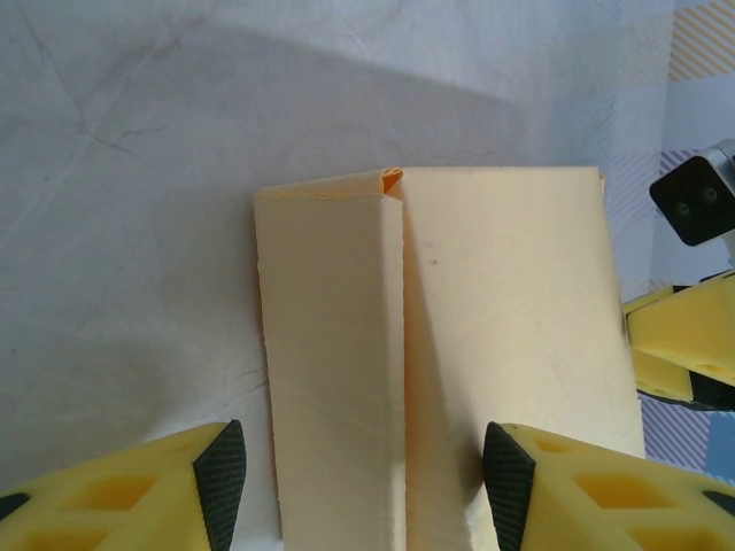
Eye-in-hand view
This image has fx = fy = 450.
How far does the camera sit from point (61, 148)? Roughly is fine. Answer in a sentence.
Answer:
The camera is separated from point (61, 148) by 8 cm.
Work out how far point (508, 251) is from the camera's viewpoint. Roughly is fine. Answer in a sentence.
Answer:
In camera coordinates, point (508, 251) has a depth of 11 cm.
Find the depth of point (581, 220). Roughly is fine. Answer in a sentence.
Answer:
Point (581, 220) has a depth from the camera of 16 cm.
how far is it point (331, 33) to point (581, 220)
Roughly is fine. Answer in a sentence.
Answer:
The distance from point (331, 33) to point (581, 220) is 11 cm.
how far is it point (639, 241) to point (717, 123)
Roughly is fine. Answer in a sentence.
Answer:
The actual distance between point (639, 241) and point (717, 123) is close to 23 cm.
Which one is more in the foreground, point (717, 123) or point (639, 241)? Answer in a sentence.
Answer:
Weighing point (717, 123) against point (639, 241) for camera distance, the nearer is point (639, 241).
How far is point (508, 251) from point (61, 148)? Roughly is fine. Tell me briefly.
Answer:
Straight-line distance, point (508, 251) to point (61, 148): 10 cm.
